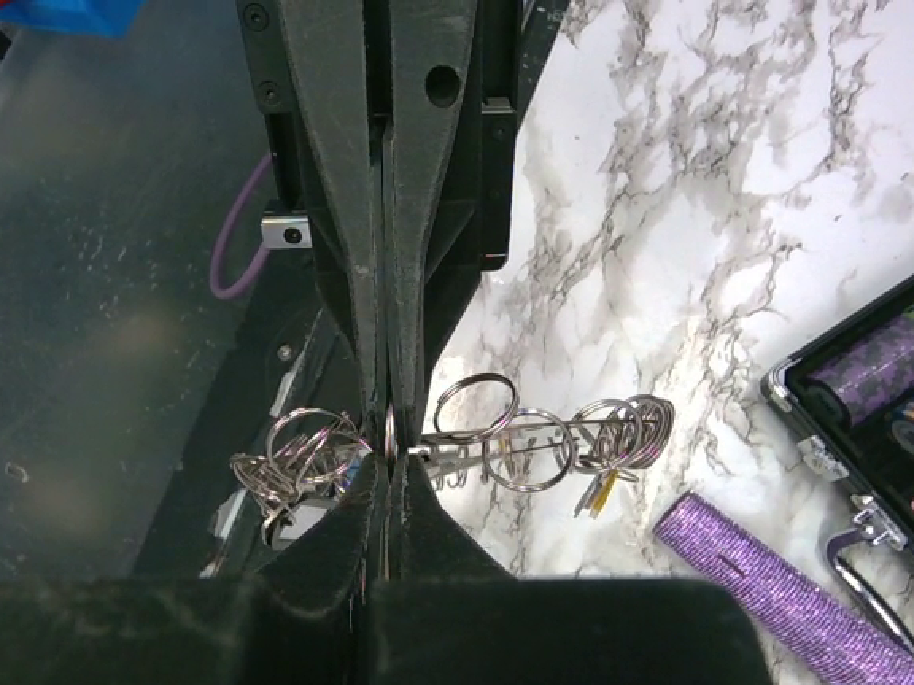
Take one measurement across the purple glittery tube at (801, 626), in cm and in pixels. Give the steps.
True size: about 3.7 cm
Edge pixels: (786, 646), (827, 595)
Apparent size = sqrt((827 - 786)^2 + (646 - 595)^2) = 65 px
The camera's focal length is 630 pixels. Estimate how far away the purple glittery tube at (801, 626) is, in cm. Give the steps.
Distance from the camera = focal length * true size / apparent size = 630 * 3.7 / 65 = 35.9 cm
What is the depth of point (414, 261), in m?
0.140
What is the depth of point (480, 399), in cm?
44.7
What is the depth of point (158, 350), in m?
0.508
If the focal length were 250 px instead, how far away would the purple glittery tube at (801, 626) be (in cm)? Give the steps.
Distance from the camera = focal length * true size / apparent size = 250 * 3.7 / 65 = 14.2 cm
